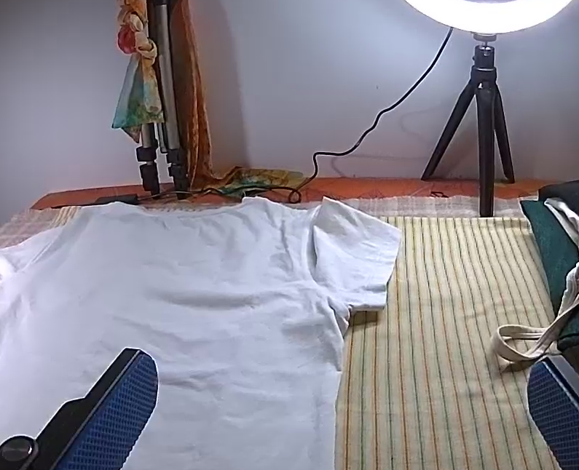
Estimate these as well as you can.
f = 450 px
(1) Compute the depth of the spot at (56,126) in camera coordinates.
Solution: The depth is 66.0 cm.
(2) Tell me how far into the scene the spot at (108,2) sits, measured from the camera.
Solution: Approximately 54.8 cm.
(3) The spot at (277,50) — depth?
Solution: 55.6 cm.
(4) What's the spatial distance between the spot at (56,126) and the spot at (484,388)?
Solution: Around 70.8 cm.
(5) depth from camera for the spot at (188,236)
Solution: The camera is 51.3 cm from the spot at (188,236).
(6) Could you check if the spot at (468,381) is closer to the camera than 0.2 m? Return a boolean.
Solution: false
